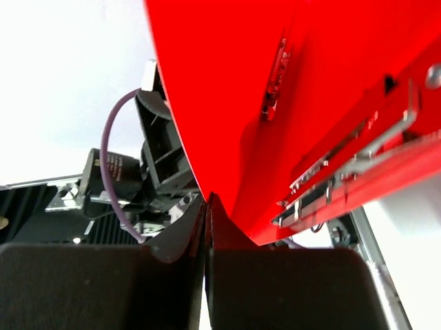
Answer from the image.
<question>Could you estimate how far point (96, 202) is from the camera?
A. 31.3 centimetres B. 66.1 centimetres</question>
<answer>A</answer>
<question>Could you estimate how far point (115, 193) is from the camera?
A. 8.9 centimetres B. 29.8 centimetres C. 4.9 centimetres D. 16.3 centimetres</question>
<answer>B</answer>
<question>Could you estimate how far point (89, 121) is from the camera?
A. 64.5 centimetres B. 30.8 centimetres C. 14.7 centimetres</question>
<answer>A</answer>
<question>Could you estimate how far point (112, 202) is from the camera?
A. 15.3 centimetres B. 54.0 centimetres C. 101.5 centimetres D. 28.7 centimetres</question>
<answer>D</answer>
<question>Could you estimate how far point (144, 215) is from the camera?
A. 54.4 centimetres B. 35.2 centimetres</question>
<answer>B</answer>
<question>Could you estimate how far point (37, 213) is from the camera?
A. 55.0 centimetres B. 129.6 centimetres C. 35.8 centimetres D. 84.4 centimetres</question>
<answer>D</answer>
